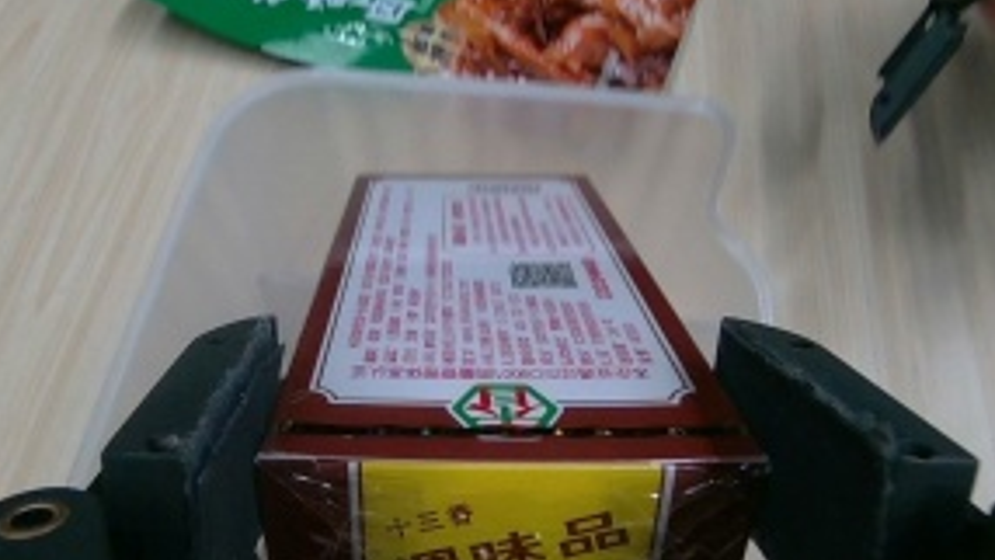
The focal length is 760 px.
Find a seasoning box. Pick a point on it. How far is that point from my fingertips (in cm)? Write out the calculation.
Where the fingertips would meet: at (495, 374), depth ≈ 11.4 cm
Seasoning box: at (509, 460), depth ≈ 8.1 cm
Forward = object depth − fingertip depth = 8.1 − 11.4 = -3.3 cm
Right of the fingertips ≈ -0.1 cm
Down from the fingertips ≈ 0.7 cm
Distance = √(forward² + right² + down²) = √((-3.3)² + (-0.1)² + 0.7²) = 3.4 cm
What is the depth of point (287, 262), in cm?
20.8
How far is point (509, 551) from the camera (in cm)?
8.4
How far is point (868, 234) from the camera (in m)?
0.269
